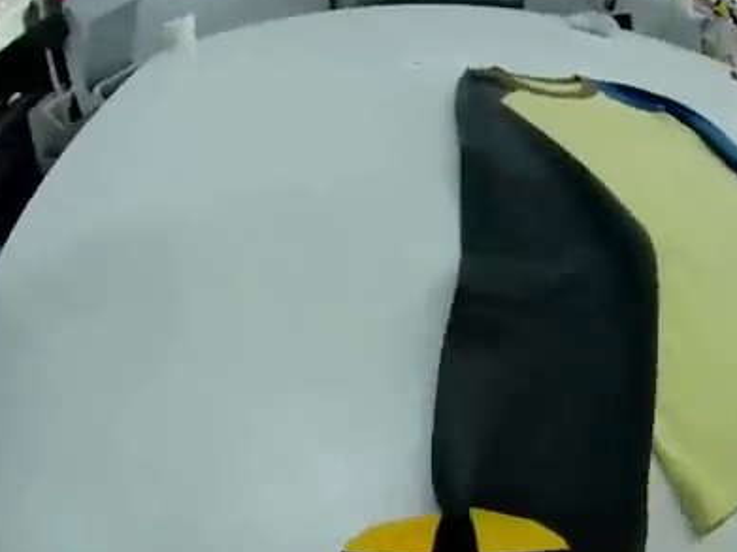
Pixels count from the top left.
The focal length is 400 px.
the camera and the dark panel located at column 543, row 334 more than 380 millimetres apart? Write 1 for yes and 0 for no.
0
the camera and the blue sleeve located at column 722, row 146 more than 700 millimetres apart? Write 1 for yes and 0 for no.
0
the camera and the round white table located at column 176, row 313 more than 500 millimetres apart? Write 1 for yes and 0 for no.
0
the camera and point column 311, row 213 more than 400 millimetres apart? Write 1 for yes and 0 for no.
0
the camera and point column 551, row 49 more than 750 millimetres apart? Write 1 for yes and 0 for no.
0
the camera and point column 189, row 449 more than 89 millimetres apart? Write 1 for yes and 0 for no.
1
